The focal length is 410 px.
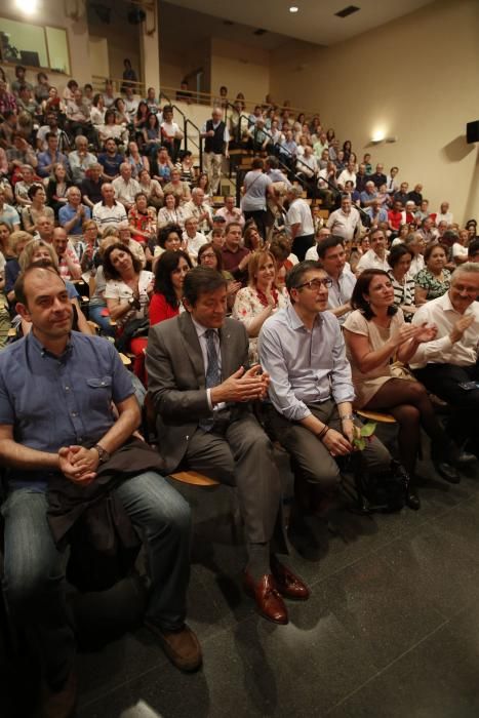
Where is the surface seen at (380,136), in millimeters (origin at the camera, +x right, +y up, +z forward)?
(4170, 6590, 12234)

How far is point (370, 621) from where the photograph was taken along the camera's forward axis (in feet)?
5.32

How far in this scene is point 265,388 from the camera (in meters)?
1.77

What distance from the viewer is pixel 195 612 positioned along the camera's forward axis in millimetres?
1639

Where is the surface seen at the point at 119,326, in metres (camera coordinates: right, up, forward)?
(-0.93, 0.25, 3.19)

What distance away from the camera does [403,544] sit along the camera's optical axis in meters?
2.01

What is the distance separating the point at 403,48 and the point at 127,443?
13725 millimetres

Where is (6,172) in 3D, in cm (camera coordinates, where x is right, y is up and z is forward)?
(-356, 285, 630)

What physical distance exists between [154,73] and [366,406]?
1208 centimetres

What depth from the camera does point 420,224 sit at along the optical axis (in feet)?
31.2

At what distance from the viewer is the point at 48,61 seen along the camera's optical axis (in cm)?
1021

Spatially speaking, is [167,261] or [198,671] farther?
[167,261]

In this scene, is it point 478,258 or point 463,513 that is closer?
point 463,513

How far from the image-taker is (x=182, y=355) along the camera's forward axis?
1786 millimetres

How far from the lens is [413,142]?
11352 millimetres

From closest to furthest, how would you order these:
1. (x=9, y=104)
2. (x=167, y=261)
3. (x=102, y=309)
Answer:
(x=167, y=261), (x=102, y=309), (x=9, y=104)

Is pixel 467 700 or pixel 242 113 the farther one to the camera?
pixel 242 113

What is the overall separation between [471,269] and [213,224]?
4273 millimetres

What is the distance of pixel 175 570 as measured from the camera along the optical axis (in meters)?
1.43

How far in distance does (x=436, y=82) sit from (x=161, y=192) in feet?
27.9

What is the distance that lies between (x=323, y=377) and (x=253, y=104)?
53.5 feet

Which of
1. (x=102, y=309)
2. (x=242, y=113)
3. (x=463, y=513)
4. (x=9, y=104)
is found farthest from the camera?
(x=242, y=113)

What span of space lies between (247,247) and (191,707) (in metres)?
4.36
